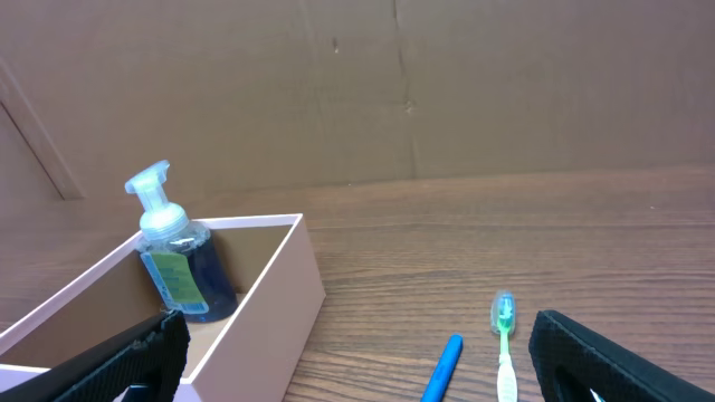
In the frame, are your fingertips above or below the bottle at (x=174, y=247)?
below
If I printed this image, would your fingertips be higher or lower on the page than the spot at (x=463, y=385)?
higher
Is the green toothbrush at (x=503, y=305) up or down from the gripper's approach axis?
down
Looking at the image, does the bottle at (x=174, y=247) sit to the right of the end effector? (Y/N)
N
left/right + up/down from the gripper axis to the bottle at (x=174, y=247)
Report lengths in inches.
6.9 left, 4.6 down
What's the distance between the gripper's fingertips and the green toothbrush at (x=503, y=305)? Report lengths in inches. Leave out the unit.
10.2
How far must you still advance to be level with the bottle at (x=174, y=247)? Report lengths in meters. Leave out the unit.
0.227
